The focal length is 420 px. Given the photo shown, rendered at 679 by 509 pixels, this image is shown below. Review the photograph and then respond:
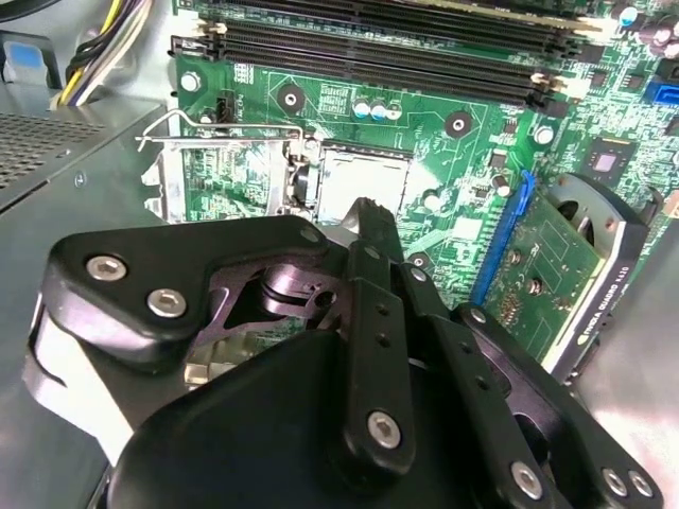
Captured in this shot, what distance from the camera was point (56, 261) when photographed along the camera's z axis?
0.221 ft

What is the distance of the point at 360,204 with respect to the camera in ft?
0.51

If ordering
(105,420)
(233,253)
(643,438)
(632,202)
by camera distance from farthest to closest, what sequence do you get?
(643,438) → (632,202) → (233,253) → (105,420)

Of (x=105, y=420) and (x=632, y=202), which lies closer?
(x=105, y=420)

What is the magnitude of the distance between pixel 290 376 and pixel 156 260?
3.3 cm

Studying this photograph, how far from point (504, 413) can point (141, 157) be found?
161mm

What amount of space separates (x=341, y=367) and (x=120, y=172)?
0.423 feet

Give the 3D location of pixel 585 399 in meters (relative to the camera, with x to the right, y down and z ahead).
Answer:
(0.157, 0.094, 0.265)

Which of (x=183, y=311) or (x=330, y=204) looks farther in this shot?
(x=330, y=204)

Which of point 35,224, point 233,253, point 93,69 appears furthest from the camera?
point 93,69

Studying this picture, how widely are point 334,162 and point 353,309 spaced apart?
0.12 meters

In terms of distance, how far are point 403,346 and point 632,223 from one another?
10.4 cm

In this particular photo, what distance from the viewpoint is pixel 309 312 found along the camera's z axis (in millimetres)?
116

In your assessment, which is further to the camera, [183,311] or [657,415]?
[657,415]

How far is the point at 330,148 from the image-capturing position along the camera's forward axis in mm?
192

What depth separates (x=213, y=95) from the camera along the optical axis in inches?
7.24

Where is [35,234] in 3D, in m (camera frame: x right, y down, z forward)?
(-0.085, -0.005, 0.116)

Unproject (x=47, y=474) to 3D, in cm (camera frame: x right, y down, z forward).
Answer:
(-9.6, 7.3, 13.7)

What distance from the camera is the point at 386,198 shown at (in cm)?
20.3

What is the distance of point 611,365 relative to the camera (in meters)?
0.25

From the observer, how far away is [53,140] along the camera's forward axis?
14.4cm

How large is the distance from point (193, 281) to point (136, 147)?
0.12m

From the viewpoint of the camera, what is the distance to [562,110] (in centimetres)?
16.1
